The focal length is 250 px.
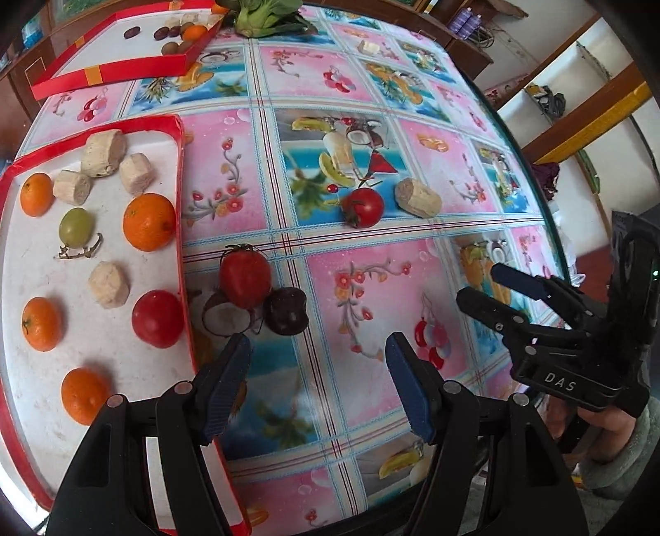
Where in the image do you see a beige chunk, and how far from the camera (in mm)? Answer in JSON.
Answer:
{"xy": [419, 197], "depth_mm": 190}

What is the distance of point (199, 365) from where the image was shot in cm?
13.8

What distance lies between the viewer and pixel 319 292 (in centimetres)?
17.3

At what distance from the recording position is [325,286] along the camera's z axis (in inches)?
6.90

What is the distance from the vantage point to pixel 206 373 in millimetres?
83

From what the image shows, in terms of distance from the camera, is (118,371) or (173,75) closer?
(118,371)

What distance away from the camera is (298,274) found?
172 millimetres

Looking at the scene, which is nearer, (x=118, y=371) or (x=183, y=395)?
(x=183, y=395)

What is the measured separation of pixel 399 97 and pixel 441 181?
0.463 feet

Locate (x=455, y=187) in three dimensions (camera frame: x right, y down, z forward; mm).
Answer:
(157, -95, 250)

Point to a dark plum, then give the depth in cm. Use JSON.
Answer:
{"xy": [286, 309], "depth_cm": 14.1}

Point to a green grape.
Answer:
(75,227)

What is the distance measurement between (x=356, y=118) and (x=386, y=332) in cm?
21.1

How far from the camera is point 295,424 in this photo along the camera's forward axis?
144mm

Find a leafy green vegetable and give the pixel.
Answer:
(264, 16)

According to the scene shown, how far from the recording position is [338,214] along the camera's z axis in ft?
0.635

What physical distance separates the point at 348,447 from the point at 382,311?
0.104 meters

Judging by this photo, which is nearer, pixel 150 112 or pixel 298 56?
pixel 150 112

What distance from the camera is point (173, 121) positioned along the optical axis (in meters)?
0.144

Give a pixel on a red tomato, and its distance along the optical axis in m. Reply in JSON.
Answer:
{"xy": [158, 318], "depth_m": 0.114}

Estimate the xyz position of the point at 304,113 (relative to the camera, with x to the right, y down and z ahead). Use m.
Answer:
(-0.013, -0.152, 0.213)

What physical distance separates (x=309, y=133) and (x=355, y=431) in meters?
0.247
